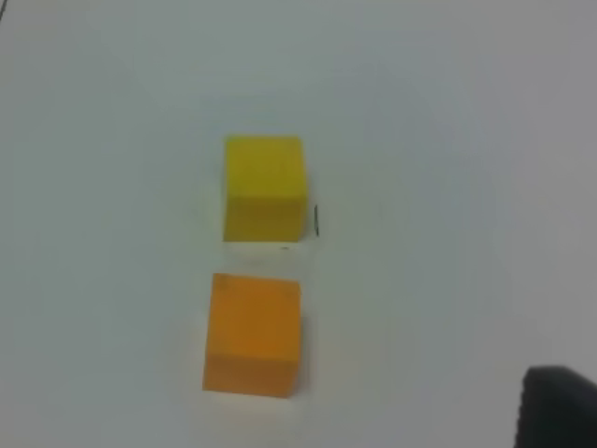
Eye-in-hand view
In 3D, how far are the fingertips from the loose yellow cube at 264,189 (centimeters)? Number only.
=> 28.9
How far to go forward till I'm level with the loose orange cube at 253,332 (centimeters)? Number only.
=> 21.0
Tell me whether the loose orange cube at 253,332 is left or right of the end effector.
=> right
